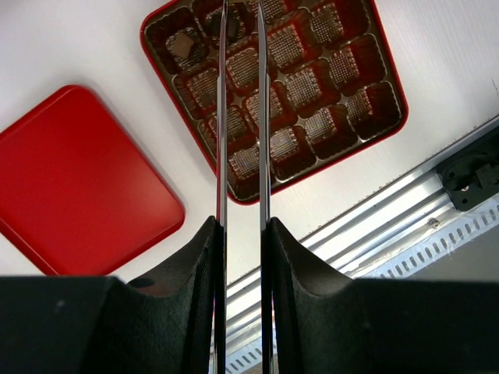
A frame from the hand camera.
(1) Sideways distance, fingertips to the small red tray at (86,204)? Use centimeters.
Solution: It comes to 17.8 cm to the left.
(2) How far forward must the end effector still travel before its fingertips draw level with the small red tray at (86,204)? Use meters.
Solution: It's 0.123 m.
